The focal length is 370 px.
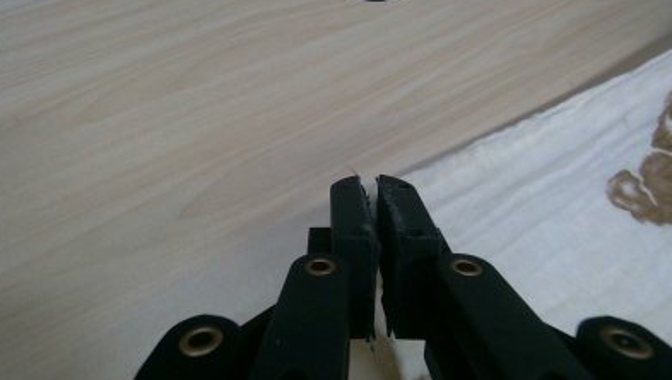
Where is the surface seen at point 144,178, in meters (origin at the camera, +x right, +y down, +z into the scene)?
(-0.080, -0.005, 0.155)

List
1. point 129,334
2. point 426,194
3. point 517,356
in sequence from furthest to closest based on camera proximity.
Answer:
point 426,194
point 129,334
point 517,356

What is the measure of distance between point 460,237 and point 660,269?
3.29 inches

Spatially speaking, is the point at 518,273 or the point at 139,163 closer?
the point at 518,273

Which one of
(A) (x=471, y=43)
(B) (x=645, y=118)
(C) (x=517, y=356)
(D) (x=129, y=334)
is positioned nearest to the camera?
(C) (x=517, y=356)

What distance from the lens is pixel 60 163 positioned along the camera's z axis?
0.513 ft

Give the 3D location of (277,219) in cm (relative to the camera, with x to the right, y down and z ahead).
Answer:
(-2.3, 1.2, 14.9)

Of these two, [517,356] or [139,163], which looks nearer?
[517,356]

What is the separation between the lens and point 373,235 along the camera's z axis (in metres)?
0.08

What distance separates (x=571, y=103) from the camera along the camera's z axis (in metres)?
0.18

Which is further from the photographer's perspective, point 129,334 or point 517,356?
point 129,334

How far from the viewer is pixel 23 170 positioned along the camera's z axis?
0.15 m

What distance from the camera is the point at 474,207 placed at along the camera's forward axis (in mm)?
152

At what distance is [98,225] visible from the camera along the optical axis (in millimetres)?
145

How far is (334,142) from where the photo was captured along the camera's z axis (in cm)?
16.9

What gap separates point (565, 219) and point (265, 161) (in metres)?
0.13

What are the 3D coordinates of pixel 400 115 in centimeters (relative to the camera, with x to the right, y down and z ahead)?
(3.1, -3.6, 17.8)

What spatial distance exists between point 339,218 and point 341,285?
0.02m

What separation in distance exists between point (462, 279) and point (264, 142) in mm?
118

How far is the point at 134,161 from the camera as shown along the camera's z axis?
0.521ft

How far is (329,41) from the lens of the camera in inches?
7.89

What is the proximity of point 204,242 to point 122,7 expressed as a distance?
153mm

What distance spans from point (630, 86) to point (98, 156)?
0.824 ft
